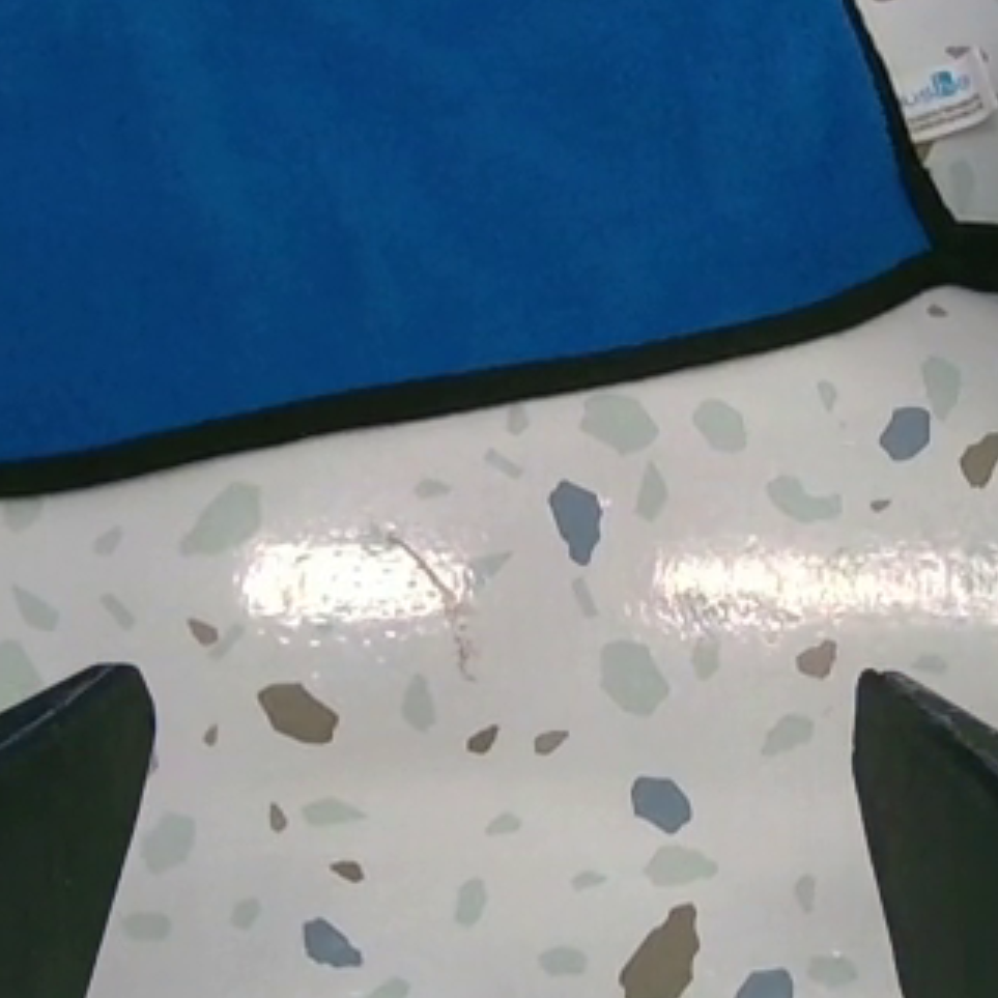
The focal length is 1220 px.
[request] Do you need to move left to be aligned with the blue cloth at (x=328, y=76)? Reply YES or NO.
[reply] YES
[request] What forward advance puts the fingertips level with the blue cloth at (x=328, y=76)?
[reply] 23 cm
